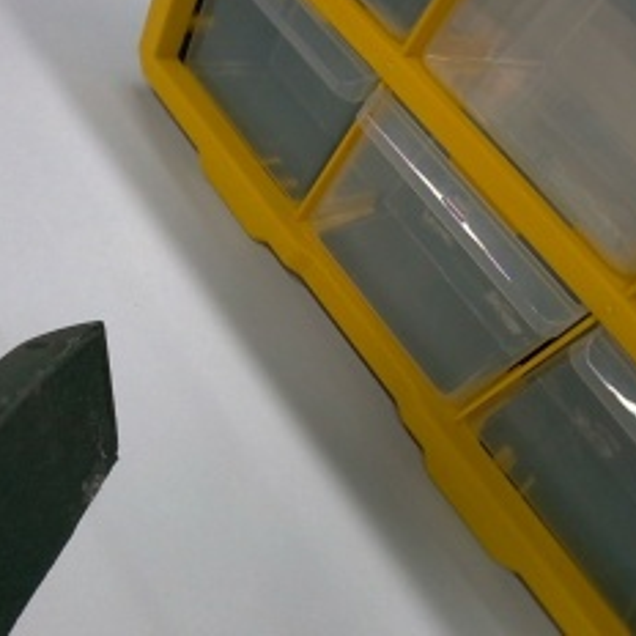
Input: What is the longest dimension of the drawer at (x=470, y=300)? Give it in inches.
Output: 4.4 in
